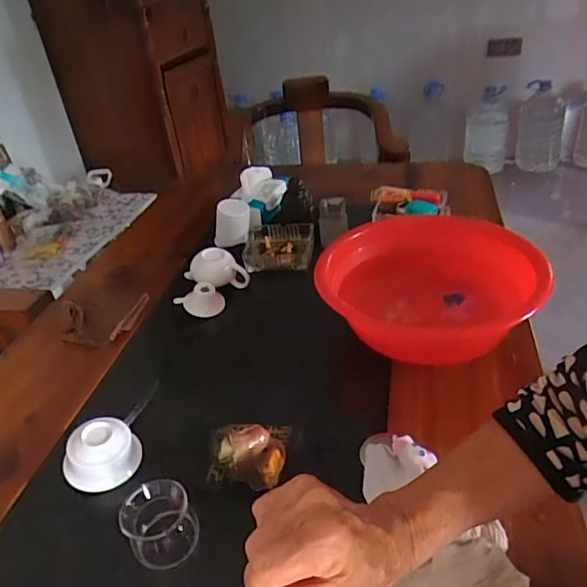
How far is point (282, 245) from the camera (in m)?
0.94
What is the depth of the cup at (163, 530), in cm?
50.0
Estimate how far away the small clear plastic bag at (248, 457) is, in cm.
58.2
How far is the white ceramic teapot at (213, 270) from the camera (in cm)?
89.4
